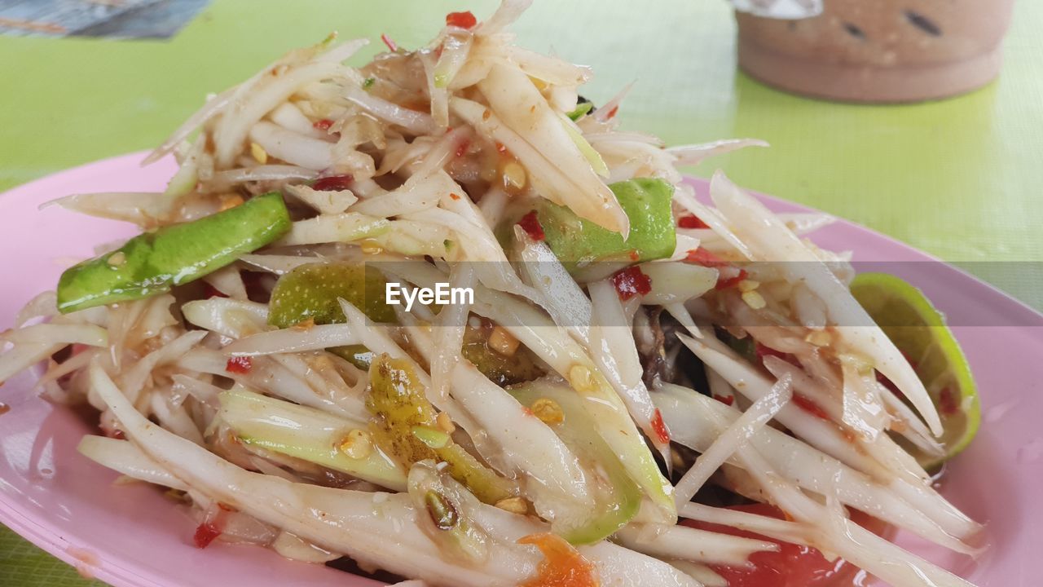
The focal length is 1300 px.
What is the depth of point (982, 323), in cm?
27.2
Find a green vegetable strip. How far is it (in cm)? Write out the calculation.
Location: (172, 255)
Edges: (58, 299), (287, 213)
Size in pixels = √((287 − 58)² + (299 − 213)²) = 245 px
Real size ≈ 4.6 cm
Distance = focal length × real size / size in pixels = 1300 × 4.6 / 245 = 24.4 cm
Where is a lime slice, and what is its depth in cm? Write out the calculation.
Location: (926, 356)
Edges: (880, 273), (970, 442)
Size in pixels = √((970 − 880)² + (442 − 273)²) = 191 px
Real size ≈ 3.9 cm
Distance = focal length × real size / size in pixels = 1300 × 3.9 / 191 = 26.5 cm
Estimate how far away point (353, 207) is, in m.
0.239
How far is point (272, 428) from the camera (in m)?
0.230
